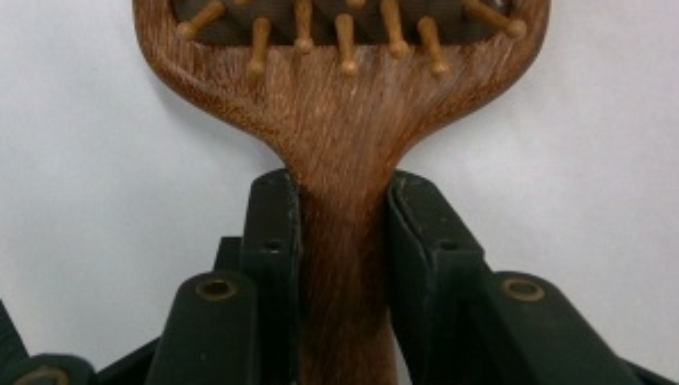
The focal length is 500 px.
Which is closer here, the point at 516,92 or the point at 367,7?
the point at 367,7

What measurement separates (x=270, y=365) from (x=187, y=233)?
48mm

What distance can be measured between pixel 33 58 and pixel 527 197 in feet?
0.377

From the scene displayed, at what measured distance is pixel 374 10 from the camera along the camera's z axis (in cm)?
8.2

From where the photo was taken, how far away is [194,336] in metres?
0.058

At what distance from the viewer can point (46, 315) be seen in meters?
0.109

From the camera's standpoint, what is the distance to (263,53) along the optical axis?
79 mm

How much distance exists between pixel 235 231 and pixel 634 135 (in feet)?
0.300

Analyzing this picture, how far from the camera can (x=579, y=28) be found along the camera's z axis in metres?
0.114

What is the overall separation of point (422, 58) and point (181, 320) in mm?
57

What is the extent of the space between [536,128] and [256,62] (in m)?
0.067

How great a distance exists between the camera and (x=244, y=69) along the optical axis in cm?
8.4

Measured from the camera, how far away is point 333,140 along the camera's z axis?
3.33 inches

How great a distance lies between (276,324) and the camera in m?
0.071

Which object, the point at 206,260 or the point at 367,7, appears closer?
the point at 367,7

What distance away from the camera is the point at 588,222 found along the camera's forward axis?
0.115m

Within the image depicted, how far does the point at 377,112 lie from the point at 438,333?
0.037 metres

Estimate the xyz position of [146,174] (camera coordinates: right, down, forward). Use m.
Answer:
(-0.044, -0.004, 0.109)

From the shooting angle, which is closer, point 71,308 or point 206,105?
point 206,105

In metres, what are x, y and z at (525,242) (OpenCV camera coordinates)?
(0.040, 0.011, 0.113)

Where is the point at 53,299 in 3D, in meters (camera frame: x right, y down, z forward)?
(-0.066, 0.025, 0.109)
